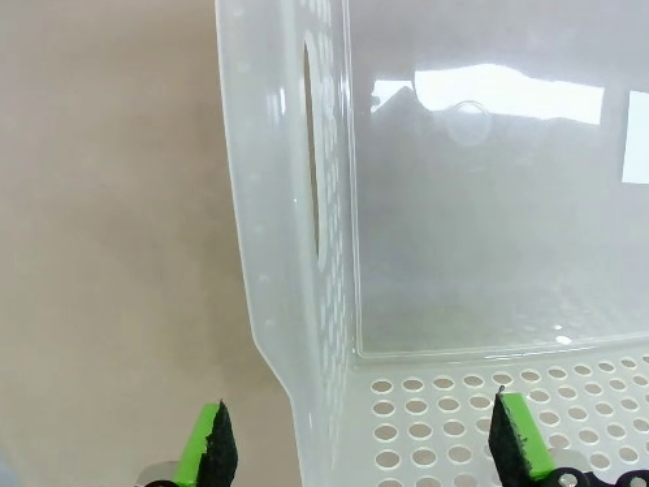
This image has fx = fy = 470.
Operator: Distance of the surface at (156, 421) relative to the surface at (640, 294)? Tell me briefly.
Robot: About 23.0 cm, straight-line.
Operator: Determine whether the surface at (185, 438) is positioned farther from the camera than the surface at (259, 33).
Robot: yes
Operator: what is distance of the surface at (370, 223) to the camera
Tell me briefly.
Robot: 16.7 cm.
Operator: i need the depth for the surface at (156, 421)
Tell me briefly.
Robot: Close to 20.7 cm.
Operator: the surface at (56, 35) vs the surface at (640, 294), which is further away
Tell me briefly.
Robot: The surface at (640, 294), by depth.
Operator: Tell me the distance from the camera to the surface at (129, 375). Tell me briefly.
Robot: 19.8 cm or so.
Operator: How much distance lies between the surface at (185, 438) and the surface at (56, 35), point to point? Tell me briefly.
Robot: My estimate is 18.7 cm.
